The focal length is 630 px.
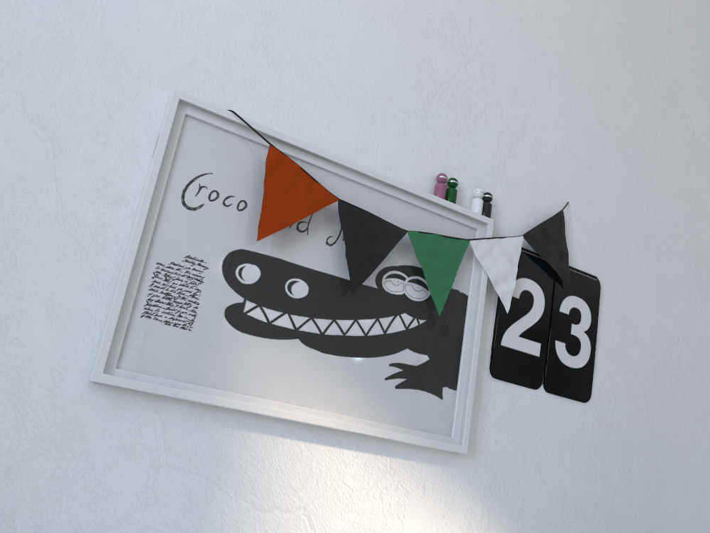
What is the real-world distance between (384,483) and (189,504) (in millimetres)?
358

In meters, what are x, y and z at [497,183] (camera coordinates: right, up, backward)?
(0.32, 0.19, -1.43)

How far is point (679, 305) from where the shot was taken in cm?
168

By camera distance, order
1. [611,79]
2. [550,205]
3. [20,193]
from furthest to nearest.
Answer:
1. [611,79]
2. [550,205]
3. [20,193]

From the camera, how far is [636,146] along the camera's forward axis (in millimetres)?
1705

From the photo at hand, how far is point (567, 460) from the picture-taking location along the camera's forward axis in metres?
1.39

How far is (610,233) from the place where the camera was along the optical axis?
5.21 feet

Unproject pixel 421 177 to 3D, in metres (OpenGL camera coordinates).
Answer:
(0.14, 0.19, -1.32)

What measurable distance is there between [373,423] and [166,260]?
462 millimetres

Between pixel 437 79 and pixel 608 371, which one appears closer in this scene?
pixel 437 79

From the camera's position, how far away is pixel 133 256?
0.98 metres

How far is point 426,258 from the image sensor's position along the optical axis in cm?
125

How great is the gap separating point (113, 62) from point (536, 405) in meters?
1.07

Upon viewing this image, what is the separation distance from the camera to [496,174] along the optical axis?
143cm

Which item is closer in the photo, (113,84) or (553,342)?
(113,84)

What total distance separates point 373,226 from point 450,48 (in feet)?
1.68

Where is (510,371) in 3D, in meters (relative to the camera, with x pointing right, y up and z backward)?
(0.33, -0.22, -1.35)

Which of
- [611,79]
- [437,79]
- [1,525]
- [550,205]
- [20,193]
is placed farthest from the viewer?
[611,79]

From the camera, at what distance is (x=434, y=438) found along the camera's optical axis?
1200 mm

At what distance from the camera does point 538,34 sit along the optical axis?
1585mm

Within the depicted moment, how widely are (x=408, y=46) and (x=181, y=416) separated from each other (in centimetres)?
89

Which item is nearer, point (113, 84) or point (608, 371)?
point (113, 84)

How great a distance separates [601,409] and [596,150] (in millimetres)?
649
